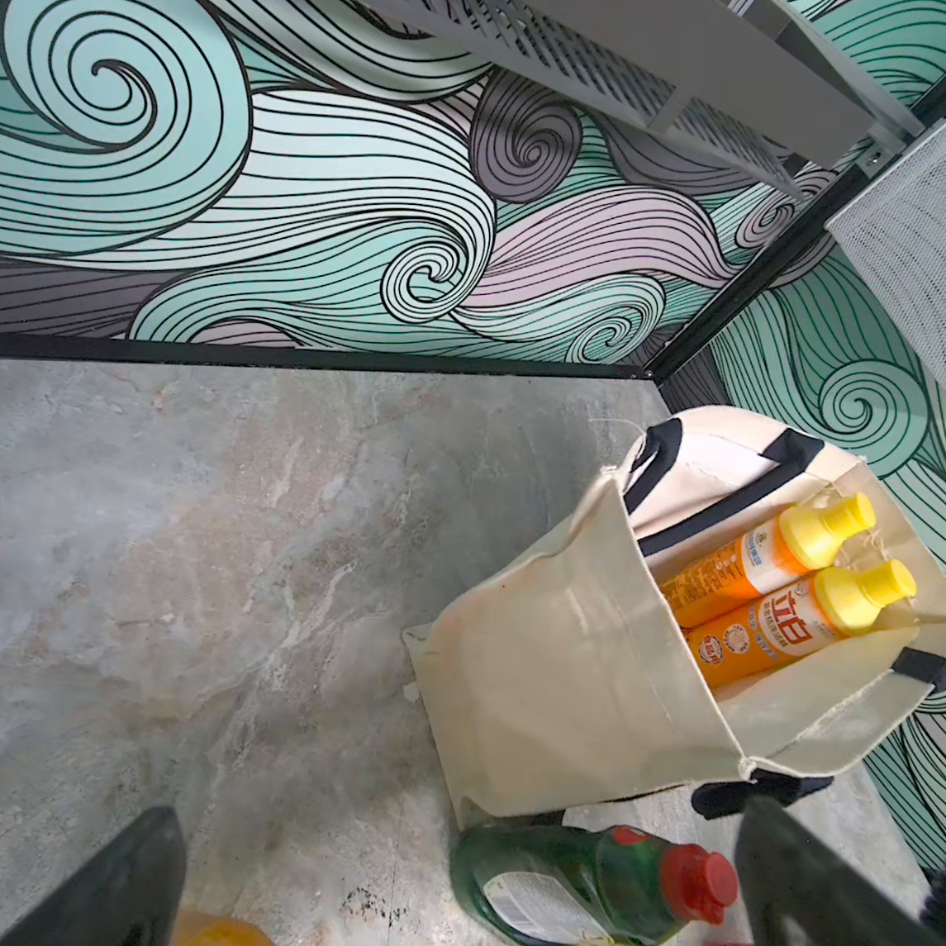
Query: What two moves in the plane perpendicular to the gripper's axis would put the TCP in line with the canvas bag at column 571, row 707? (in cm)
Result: Right by 6.3 cm, then down by 14.9 cm.
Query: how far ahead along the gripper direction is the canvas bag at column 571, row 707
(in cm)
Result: About 17.0 cm.
